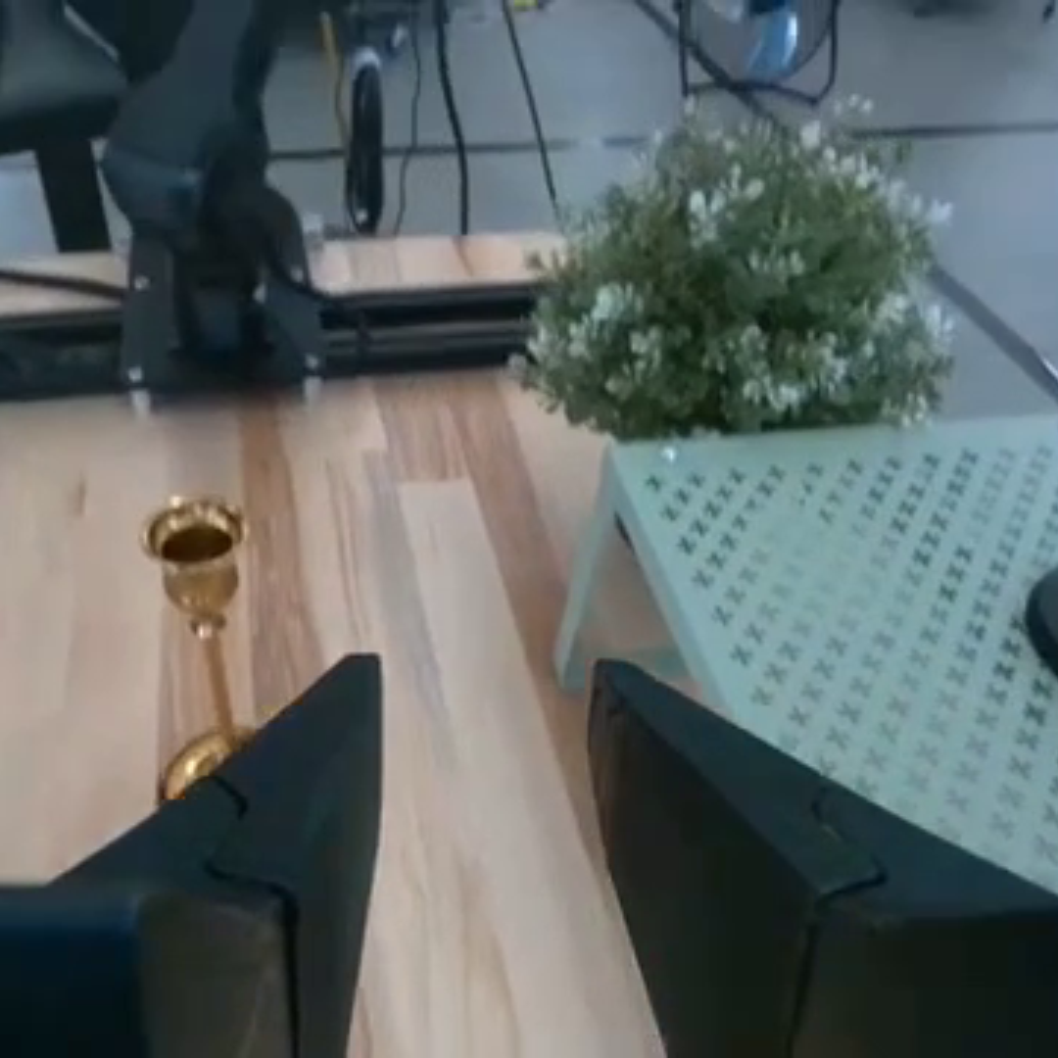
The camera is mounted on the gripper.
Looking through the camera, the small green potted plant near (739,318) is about 38 centimeters away.
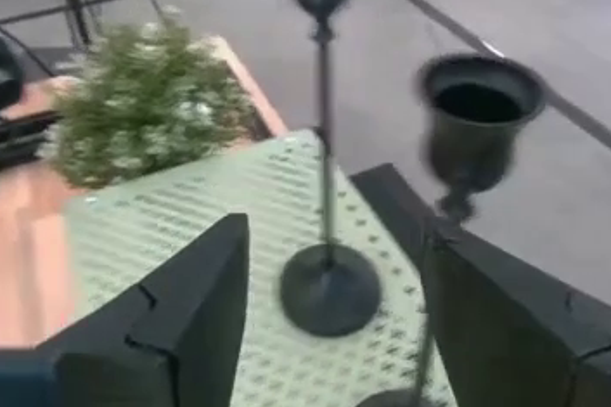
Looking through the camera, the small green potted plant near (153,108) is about 47 centimeters away.
